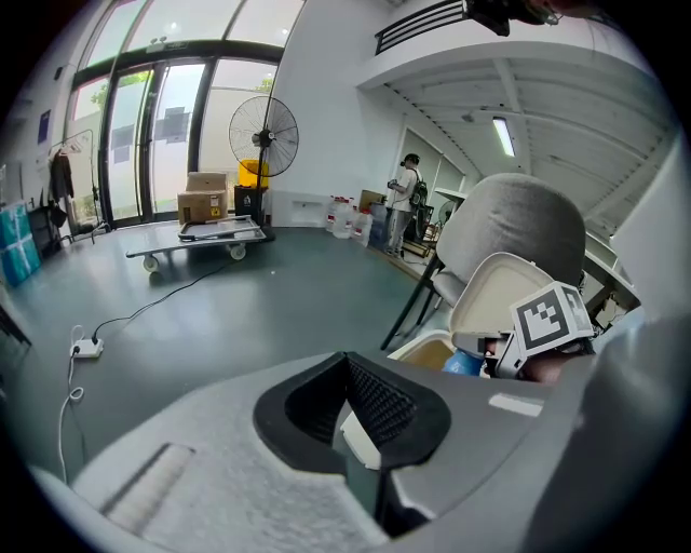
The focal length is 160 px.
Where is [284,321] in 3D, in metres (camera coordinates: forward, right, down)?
(0.827, -0.321, 0.252)

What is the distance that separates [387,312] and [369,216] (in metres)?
1.673

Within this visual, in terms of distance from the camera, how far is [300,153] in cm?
202.9

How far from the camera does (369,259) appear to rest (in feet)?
6.123

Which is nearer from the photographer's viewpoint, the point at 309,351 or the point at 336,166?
the point at 309,351

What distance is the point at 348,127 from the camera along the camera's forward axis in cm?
211.6

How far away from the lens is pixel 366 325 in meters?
0.931

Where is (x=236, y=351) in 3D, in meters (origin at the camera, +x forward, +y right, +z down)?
(0.602, -0.471, 0.340)

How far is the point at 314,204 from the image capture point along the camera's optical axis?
2440 mm

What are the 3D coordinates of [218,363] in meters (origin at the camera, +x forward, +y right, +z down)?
(0.527, -0.520, 0.370)

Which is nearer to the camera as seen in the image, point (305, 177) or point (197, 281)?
point (197, 281)

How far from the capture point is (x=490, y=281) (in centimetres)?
27.2

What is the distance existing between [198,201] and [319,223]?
1721 millimetres

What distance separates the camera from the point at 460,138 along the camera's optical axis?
2831 mm

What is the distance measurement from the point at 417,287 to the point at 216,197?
6.560ft

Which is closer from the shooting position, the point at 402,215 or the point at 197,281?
the point at 197,281

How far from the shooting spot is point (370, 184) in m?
2.886

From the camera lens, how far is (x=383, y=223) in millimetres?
2815

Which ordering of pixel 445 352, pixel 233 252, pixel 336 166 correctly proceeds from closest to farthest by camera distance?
pixel 445 352
pixel 233 252
pixel 336 166

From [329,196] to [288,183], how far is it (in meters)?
0.656

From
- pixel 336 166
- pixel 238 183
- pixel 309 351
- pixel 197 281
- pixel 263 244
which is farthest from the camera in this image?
pixel 336 166

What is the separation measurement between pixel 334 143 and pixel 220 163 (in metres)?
1.746

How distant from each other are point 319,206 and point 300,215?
32.4 centimetres
